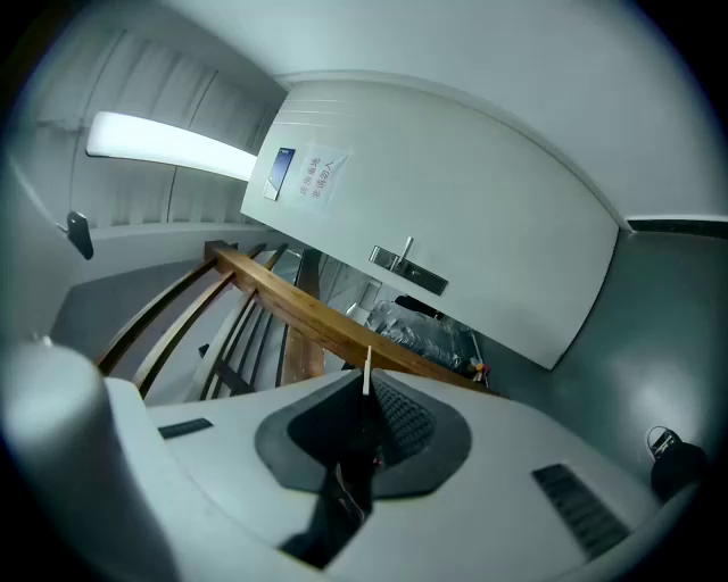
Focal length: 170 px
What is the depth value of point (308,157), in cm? 71.3 centimeters from the camera.
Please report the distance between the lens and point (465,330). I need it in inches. It's 67.8 inches away.
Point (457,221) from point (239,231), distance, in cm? Around 167.2 centimeters, point to point.
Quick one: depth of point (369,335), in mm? Around 902 millimeters.
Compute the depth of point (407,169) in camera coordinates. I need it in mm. About 622 millimeters from the camera.
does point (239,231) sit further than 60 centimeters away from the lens yes
